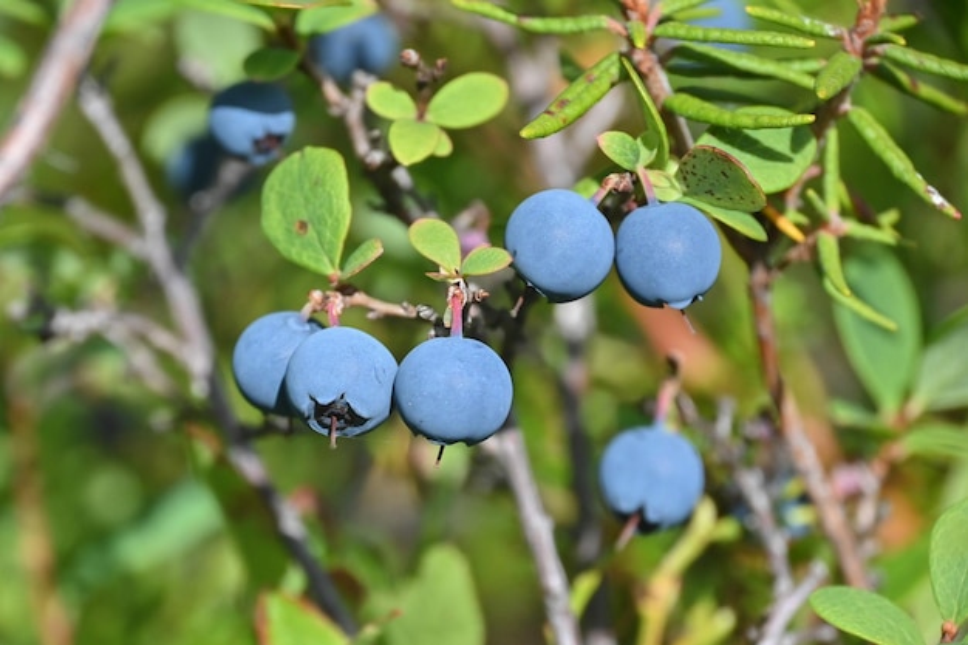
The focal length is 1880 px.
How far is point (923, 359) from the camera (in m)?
0.21
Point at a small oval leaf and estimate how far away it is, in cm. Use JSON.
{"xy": [308, 209], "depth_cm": 14.9}
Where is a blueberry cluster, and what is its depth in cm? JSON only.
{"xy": [371, 379], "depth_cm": 13.8}
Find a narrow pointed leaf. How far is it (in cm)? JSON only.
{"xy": [729, 36], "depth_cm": 14.0}
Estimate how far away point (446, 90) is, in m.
0.16
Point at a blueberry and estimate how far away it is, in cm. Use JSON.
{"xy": [453, 390], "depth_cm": 13.4}
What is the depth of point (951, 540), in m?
0.14
